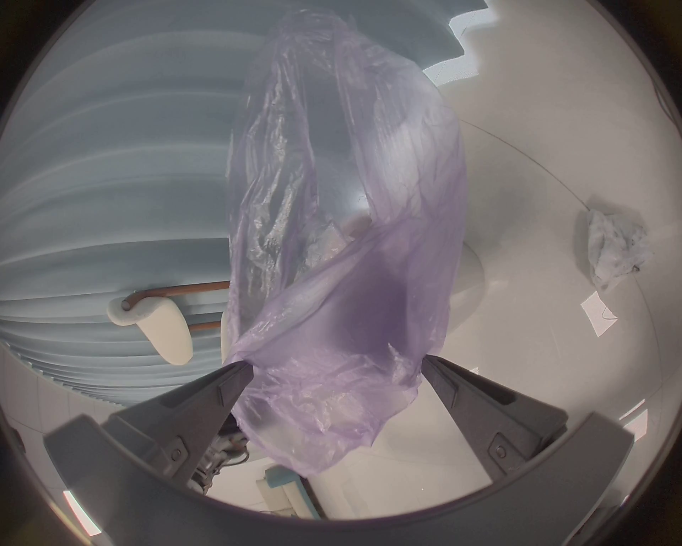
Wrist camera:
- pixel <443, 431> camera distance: 341mm.
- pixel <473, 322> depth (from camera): 303mm.
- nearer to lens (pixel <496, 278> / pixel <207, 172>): Pixel <496, 278>.
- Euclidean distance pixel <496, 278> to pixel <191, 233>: 625mm.
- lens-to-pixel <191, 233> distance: 348mm.
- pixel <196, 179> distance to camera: 325mm.
